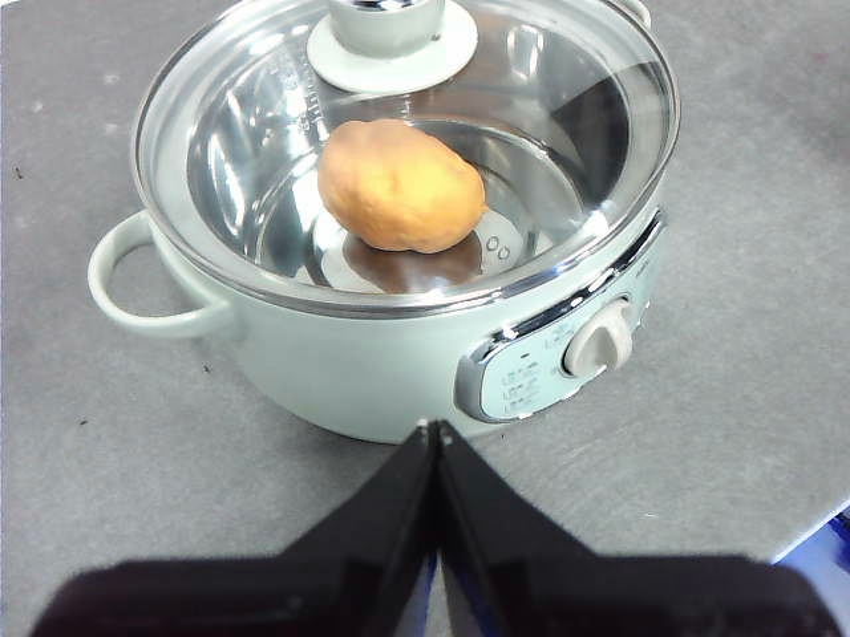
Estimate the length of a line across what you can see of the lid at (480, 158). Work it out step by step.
Actual size ≈ 22.3 cm
Edge pixels: (136, 158), (667, 158)
Size in the image = 667 − 136 = 531 px
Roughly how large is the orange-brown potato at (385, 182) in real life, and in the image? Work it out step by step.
Actual size ≈ 9.0 cm
Edge pixels: (324, 150), (472, 228)
Size in the image = √((472 − 324)² + (228 − 150)²) = 167 px
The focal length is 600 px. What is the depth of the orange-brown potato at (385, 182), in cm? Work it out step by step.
Depth = focal length × actual size ÷ size in the image = 600 × 9.0 ÷ 167 = 32.3 cm
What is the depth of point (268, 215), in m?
0.343
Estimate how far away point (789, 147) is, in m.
0.425
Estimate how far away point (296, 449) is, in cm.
33.4
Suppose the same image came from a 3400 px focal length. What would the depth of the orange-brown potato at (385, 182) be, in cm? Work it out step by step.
Depth = focal length × actual size ÷ size in the image = 3400 × 9.0 ÷ 167 = 183.2 cm
